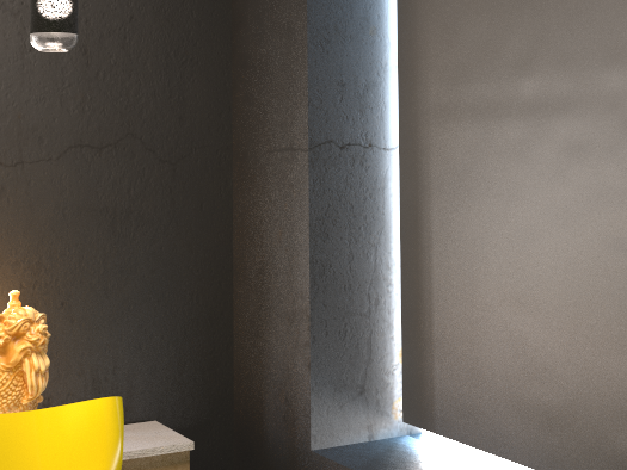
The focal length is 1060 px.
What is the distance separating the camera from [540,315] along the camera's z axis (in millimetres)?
3838

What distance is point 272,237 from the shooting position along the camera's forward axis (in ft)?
15.1

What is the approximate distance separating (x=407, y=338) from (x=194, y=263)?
103cm

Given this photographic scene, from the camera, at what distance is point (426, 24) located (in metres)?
4.29

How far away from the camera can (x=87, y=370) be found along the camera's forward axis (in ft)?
15.1

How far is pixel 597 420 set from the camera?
3.64m

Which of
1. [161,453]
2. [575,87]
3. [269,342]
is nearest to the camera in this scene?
[575,87]

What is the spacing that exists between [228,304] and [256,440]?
2.00 ft

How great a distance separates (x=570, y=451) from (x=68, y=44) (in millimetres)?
28211

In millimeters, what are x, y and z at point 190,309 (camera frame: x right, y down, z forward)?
(-557, 333, 4832)

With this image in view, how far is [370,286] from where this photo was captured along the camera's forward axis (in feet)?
14.8

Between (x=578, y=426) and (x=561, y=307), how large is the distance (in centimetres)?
40

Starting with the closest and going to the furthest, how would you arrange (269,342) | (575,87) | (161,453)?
(575,87) < (161,453) < (269,342)

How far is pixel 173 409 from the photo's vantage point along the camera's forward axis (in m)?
4.82

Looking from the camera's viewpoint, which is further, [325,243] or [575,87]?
[325,243]

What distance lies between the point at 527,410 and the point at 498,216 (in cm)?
70

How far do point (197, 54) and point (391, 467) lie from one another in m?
1.97

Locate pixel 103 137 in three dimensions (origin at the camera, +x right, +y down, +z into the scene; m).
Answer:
(-0.92, -0.42, 4.56)

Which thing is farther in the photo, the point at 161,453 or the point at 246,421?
the point at 246,421

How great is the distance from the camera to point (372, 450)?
14.5 feet

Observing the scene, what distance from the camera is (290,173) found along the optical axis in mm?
4440

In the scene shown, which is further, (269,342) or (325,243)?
(269,342)

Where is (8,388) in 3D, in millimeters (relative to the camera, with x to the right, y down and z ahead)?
(-1125, 562, 3957)
